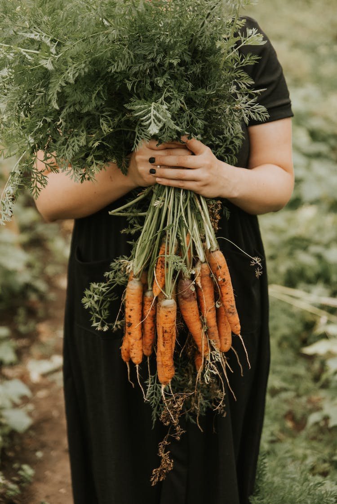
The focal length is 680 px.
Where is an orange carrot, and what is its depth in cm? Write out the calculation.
Pixel: (134, 319)
Edge pixels: (133, 279), (136, 364)
Apparent size = √((136 − 133)² + (364 − 279)²) = 85 px
Physical size ≈ 16.0 cm
Depth = focal length × physical size / apparent size = 680 × 16.0 / 85 = 128.0 cm
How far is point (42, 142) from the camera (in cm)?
118.2
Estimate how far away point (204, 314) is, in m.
1.298
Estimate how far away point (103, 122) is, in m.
1.137
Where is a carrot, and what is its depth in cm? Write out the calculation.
Pixel: (208, 301)
Edge pixels: (201, 263), (217, 348)
Apparent size = √((217 − 201)² + (348 − 263)²) = 86 px
Physical size ≈ 16.5 cm
Depth = focal length × physical size / apparent size = 680 × 16.5 / 86 = 130.5 cm
